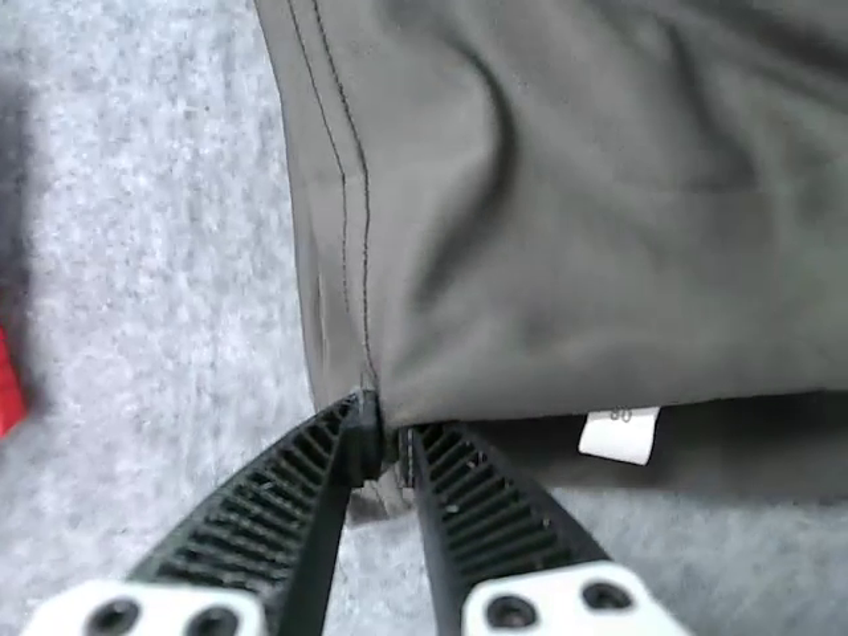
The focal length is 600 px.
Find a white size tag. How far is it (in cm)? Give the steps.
Position in the image: (619, 433)
Edge pixels: (585, 424), (653, 437)
Apparent size = √((653 - 585)² + (437 - 424)²) = 69 px
Physical size ≈ 1.5 cm
Depth = focal length · physical size / apparent size = 600 · 1.5 / 69 = 13.0 cm
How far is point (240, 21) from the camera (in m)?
0.179
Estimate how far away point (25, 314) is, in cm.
19.2
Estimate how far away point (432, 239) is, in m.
0.132
